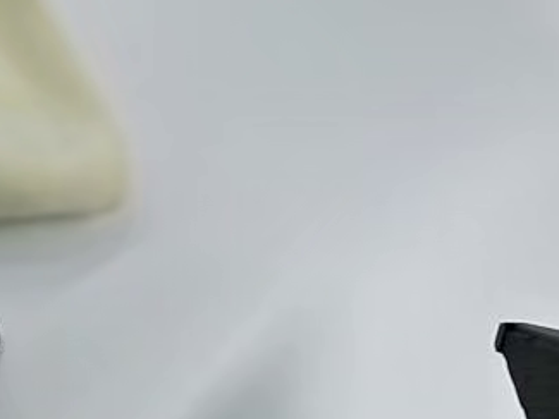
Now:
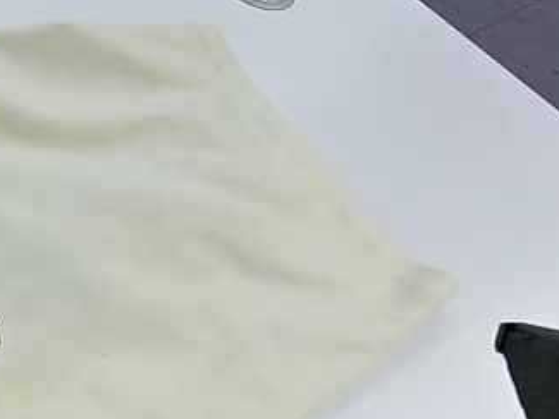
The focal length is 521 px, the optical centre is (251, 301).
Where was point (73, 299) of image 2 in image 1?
out of view
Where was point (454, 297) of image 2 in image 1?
[265, 318]
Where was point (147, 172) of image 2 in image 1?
out of view
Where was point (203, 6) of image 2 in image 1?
out of view
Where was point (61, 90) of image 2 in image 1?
out of view
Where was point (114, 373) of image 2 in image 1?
out of view
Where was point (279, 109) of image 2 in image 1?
out of view
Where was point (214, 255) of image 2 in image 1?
out of view
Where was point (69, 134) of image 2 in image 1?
out of view
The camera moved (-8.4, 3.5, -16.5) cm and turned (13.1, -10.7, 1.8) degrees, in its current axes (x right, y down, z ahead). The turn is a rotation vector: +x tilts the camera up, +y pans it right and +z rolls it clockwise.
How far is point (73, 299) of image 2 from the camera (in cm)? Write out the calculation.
In image 1: out of view, so can't triangulate
Depth by eye: about 22.7 cm
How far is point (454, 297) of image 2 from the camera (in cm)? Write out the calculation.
In image 1: (265, 318)
Lens distortion: small
Without the rotation = (265, 318) rotated by (-13.1, 10.7, -1.8) degrees = (369, 440)
Shift in y = 440 - 297 = 143 px
Pixels from centre = 440 - 301 = 139 px
Depth = (focal length * move down - pixels from centre * move ahead) / shift = (521 * 3.5 - 139 * (-16.5)) / 143 = (1823.5 - (-2293.5)) / 143 = 4117 / 143 = 28.8 cm
